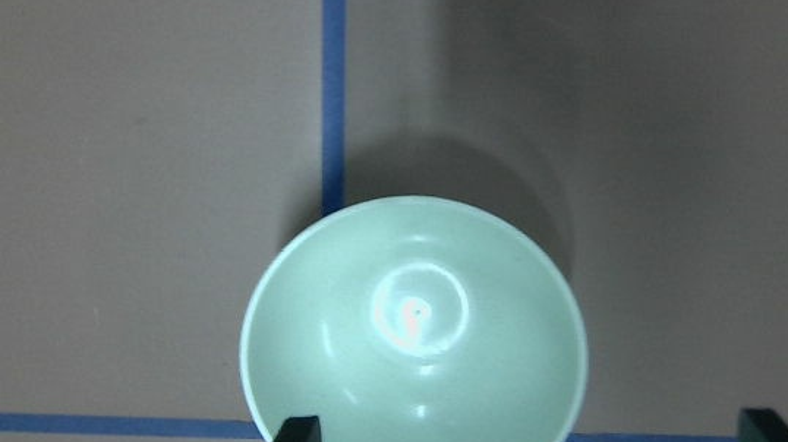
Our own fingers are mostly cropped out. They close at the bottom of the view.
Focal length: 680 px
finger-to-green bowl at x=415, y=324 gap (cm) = 15.3
